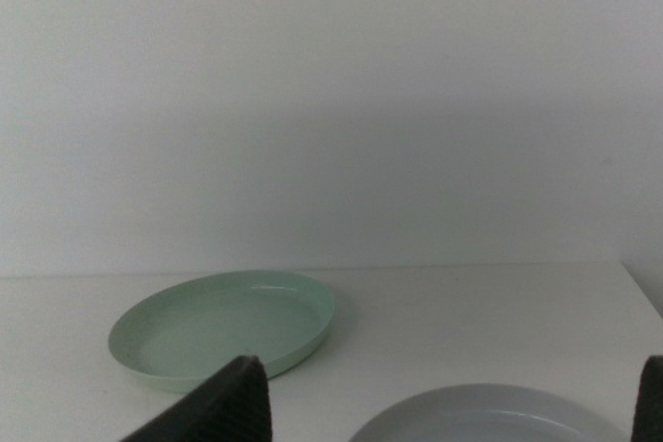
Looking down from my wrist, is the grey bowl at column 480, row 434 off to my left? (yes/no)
No
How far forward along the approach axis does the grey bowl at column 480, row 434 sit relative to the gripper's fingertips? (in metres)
0.227 metres
